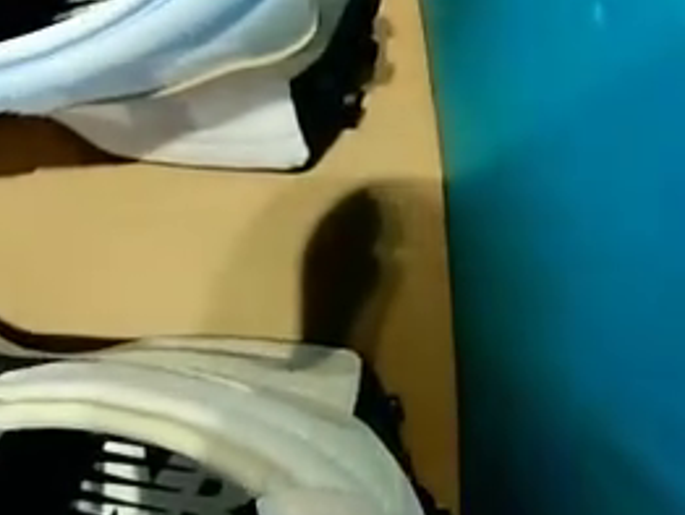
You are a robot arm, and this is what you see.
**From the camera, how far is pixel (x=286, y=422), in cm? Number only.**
10.0

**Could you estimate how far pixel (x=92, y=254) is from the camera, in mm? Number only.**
179

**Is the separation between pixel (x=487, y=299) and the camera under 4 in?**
no

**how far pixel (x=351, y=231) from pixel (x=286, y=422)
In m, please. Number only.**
0.095

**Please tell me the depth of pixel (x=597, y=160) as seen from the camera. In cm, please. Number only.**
9.1

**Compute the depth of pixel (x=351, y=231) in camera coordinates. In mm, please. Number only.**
185

